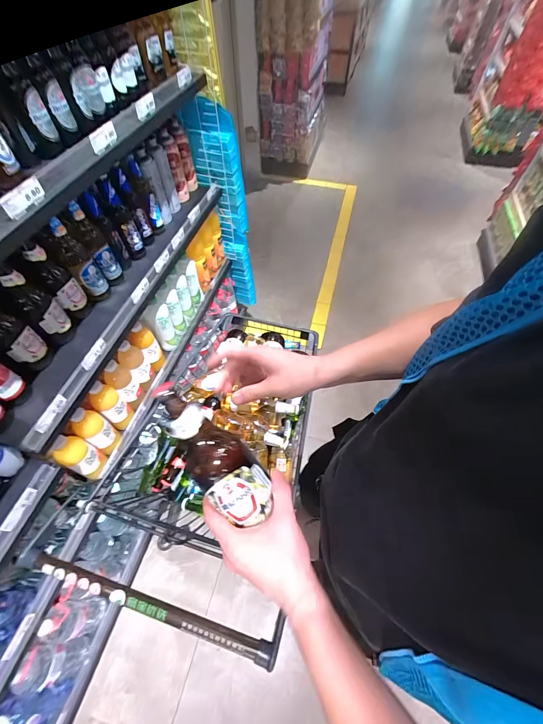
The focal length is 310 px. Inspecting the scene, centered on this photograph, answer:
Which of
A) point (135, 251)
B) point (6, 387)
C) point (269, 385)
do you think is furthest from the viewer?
point (135, 251)

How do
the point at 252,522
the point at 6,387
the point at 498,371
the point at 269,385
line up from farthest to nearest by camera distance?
the point at 6,387, the point at 269,385, the point at 252,522, the point at 498,371

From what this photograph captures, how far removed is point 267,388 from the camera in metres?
0.41

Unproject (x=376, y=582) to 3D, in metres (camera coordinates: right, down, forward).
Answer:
(0.093, 0.195, 0.271)

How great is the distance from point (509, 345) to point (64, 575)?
741mm

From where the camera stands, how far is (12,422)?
73.3 cm

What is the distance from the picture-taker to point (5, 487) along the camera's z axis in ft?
2.42

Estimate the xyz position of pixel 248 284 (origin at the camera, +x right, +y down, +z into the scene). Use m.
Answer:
(-0.130, -0.444, 1.749)

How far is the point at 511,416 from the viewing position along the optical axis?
0.659 feet

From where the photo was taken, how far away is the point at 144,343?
1.08 m

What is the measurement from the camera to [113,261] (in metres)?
0.94

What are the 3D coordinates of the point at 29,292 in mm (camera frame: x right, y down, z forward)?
(-580, -167, 736)

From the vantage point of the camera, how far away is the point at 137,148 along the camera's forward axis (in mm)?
948

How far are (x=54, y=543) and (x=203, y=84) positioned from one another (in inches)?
58.74

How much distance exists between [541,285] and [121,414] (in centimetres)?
107.5

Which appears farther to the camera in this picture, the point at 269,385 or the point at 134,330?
the point at 134,330

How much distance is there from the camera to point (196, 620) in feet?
1.69

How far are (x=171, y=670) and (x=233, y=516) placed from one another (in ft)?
4.18

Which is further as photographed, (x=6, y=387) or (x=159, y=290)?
(x=159, y=290)

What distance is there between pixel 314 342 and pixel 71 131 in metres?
0.81

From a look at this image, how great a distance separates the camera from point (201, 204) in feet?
3.85

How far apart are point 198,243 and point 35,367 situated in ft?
2.55

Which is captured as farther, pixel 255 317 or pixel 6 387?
pixel 255 317
